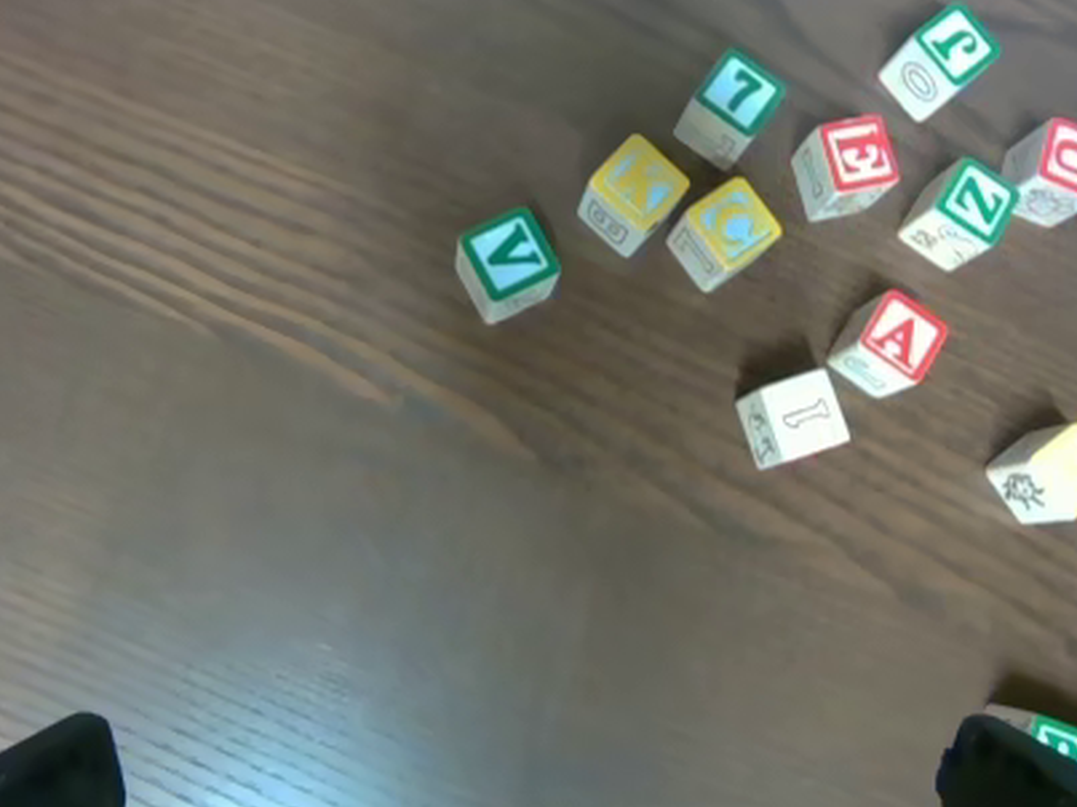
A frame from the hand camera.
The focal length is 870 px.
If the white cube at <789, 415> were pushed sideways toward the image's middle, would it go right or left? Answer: left
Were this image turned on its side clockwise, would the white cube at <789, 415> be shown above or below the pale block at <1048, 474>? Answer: above
